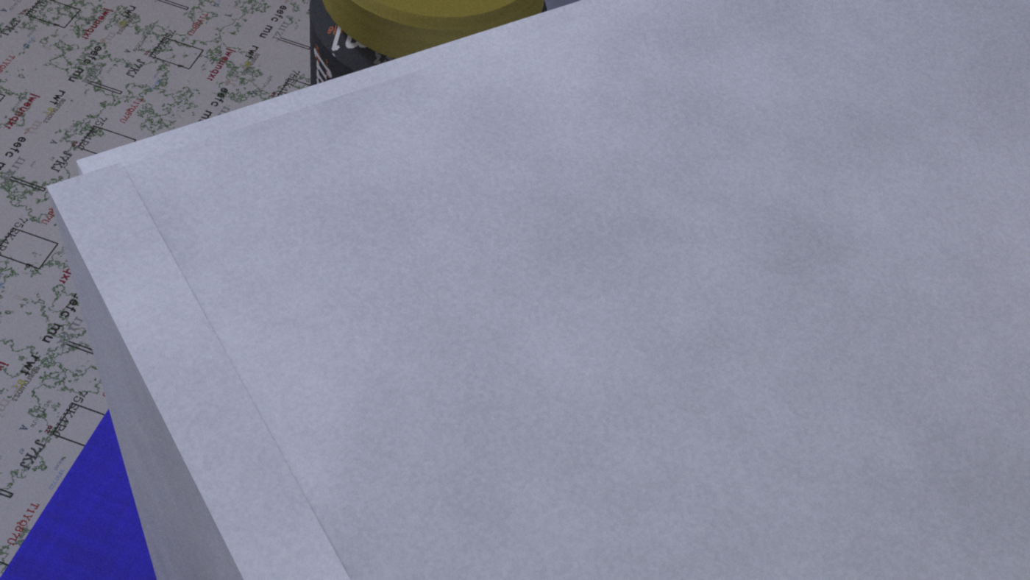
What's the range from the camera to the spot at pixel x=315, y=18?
29.6 centimetres
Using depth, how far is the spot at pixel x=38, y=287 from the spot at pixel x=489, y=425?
130.4 centimetres
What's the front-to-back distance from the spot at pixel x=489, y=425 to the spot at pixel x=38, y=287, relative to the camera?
119.0 centimetres
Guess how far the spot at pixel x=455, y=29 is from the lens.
27.5 centimetres
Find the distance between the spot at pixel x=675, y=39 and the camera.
21.5 centimetres
